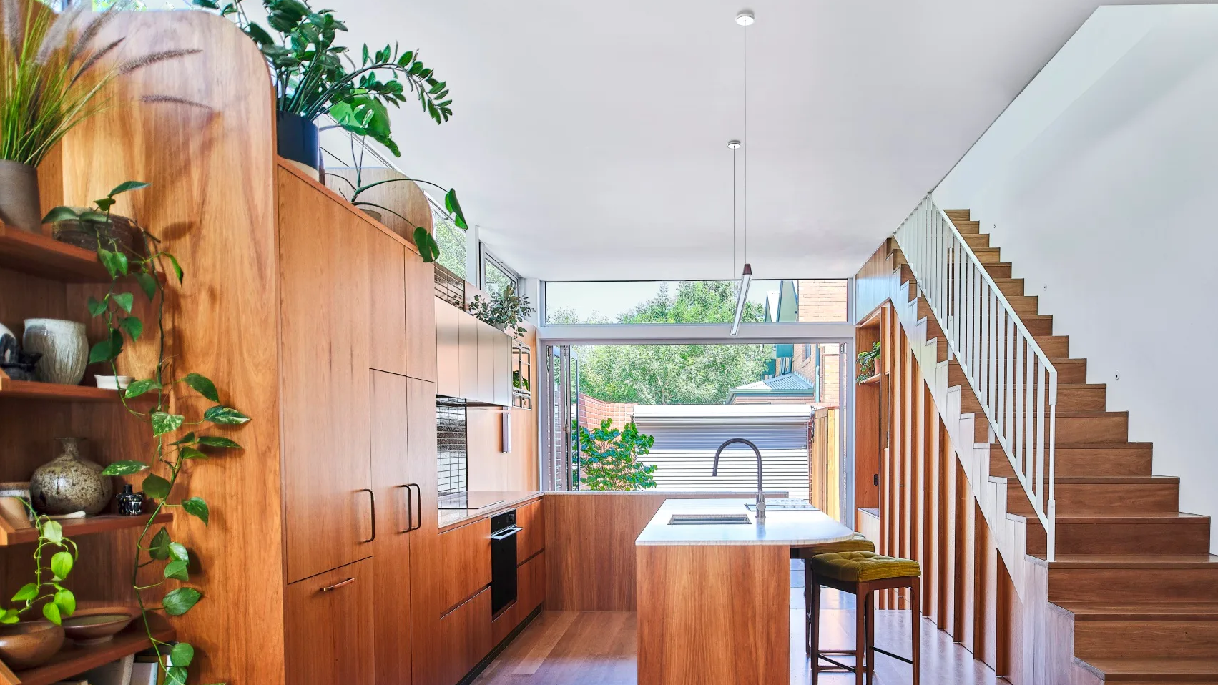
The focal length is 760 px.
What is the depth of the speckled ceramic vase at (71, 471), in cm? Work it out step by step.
Edges: (30, 481), (111, 482)
Actual span: about 20.4 cm
Span in pixels = sqrt((111 - 30)^2 + (482 - 481)^2) = 81 px
Depth = focal length * actual span / span in pixels = 760 * 20.4 / 81 = 191.4 cm
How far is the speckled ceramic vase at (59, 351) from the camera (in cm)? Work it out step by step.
Edges: (22, 348), (88, 348)
Actual span: about 16.3 cm
Span in pixels = 88 - 22 = 66 px
Depth = focal length * actual span / span in pixels = 760 * 16.3 / 66 = 187.7 cm
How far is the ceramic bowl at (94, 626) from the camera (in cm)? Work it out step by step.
Edges: (62, 623), (134, 616)
Actual span: about 18.9 cm
Span in pixels = sqrt((134 - 62)^2 + (623 - 616)^2) = 72 px
Depth = focal length * actual span / span in pixels = 760 * 18.9 / 72 = 199.5 cm
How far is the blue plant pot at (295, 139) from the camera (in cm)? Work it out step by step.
Edges: (279, 111), (318, 169)
Actual span: about 21.7 cm
Span in pixels = sqrt((318 - 279)^2 + (169 - 111)^2) = 70 px
Depth = focal length * actual span / span in pixels = 760 * 21.7 / 70 = 235.6 cm
